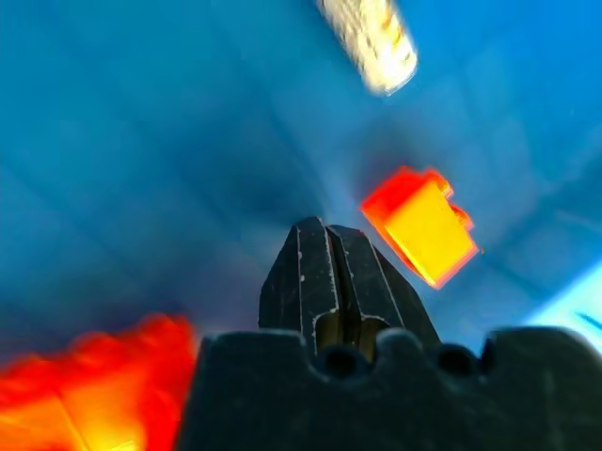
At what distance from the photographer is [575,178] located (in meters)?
0.147

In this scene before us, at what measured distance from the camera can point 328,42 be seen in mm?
91

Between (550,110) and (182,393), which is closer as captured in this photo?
(182,393)

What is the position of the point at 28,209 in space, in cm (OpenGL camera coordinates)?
(-6.1, 0.3, -8.4)

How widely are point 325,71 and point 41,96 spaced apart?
0.064 m

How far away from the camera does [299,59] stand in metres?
0.091

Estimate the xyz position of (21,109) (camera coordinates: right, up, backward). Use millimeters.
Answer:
(-57, 24, -76)

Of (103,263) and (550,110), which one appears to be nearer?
(103,263)

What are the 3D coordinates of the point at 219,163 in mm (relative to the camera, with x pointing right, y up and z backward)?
(-19, 15, -93)

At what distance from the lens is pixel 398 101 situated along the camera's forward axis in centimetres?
10.5

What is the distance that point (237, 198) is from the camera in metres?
0.098

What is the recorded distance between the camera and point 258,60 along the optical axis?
0.088m

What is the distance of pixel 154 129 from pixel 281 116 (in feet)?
0.101

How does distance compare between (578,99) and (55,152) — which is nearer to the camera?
(55,152)

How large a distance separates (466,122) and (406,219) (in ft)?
0.140

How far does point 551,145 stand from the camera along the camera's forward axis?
13.6 centimetres

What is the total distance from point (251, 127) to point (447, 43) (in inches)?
2.40

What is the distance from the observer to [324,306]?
0.214 feet

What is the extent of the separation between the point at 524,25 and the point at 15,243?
0.495 feet

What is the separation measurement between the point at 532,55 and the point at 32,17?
0.443ft

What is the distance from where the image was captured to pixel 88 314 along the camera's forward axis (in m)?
0.095
